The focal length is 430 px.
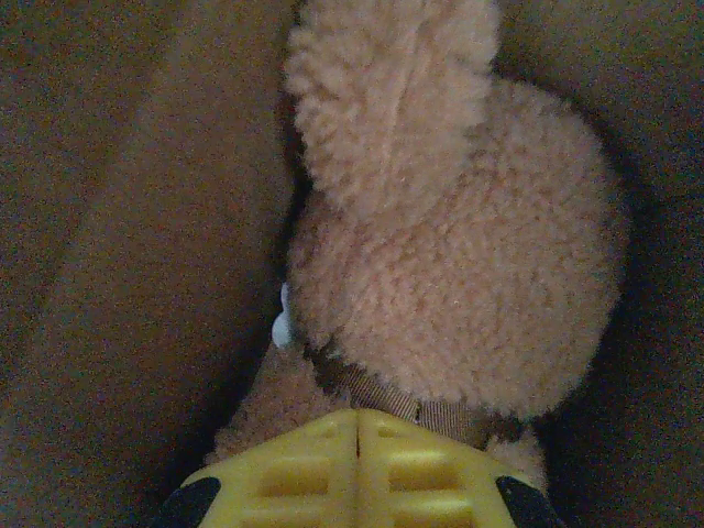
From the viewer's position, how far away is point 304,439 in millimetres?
76

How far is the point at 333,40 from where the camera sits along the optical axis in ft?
0.275

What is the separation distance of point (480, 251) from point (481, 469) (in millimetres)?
52

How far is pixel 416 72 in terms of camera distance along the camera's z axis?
0.084m

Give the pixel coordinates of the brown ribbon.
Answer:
[440, 416]

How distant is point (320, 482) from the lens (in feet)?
0.235

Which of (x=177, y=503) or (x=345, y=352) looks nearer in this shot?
(x=177, y=503)

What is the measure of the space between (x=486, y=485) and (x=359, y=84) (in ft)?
0.245

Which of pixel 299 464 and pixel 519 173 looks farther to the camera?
pixel 519 173

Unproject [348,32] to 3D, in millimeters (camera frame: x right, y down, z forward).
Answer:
(-1, -46, 83)

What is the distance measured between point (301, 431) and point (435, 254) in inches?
1.98

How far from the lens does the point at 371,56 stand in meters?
0.084

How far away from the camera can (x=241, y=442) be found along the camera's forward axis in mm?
116

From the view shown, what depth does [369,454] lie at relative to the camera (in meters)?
0.071

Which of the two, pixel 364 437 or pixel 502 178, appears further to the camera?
pixel 502 178

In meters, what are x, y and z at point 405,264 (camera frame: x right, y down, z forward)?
(0.013, -0.001, 0.105)

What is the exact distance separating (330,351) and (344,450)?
47mm

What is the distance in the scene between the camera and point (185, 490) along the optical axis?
6.1 cm
